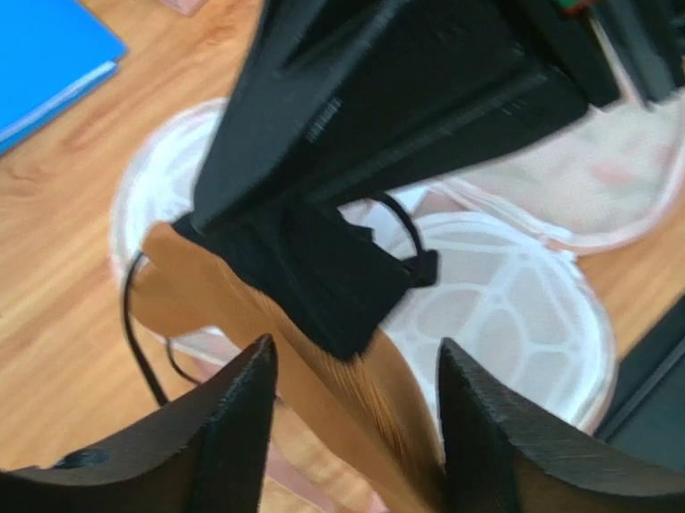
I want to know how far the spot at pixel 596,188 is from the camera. 38.4 centimetres
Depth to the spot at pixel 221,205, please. 12.5 centimetres
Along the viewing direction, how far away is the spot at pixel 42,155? 41.6 centimetres
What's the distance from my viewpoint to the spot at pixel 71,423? 34.9 centimetres
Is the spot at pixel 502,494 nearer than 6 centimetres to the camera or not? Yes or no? no
